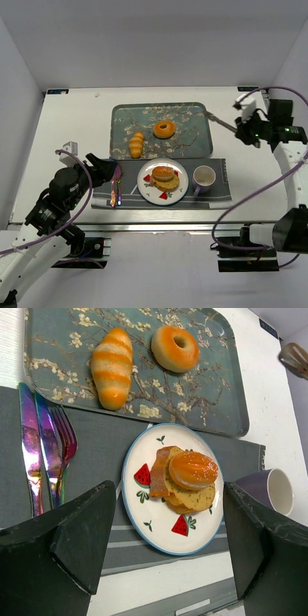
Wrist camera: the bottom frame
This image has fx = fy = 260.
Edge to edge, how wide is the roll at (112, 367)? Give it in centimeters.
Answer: My estimate is 5.8 centimeters.
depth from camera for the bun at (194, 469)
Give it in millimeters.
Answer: 368 millimeters or so.
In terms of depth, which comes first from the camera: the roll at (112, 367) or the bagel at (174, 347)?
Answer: The roll is the nearer one.
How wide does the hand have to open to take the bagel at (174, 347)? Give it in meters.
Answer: Just about 0.096 meters.
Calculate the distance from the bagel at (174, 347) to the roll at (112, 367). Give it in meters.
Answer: ~0.135 meters
